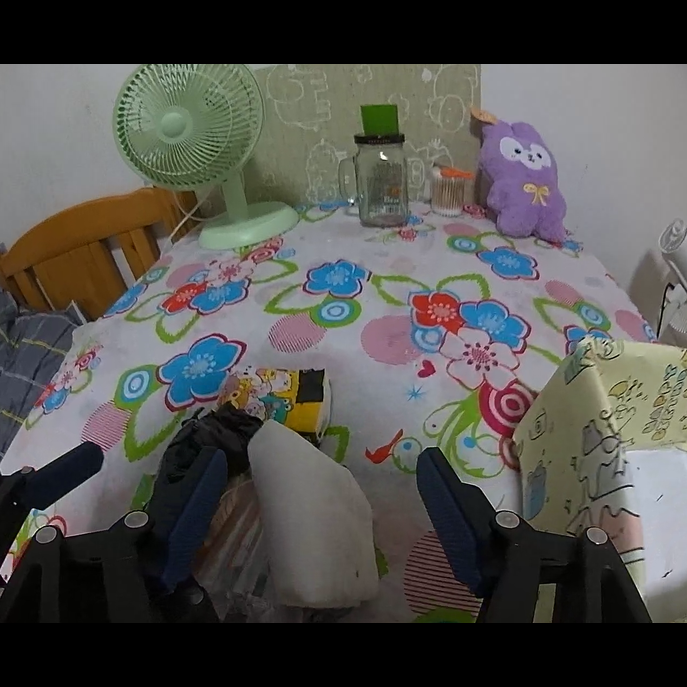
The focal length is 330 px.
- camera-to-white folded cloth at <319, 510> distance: 10.5 centimeters
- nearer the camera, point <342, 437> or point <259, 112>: Point <342, 437>
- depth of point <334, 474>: 13.2 centimeters
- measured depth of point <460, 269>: 37.0 centimeters
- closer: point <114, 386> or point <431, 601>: Point <431, 601>
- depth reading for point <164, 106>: 28.8 centimeters
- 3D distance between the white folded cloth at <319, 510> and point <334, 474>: 2.7 centimeters
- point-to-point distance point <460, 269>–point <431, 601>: 33.6 centimeters
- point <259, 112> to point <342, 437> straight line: 38.7 centimeters
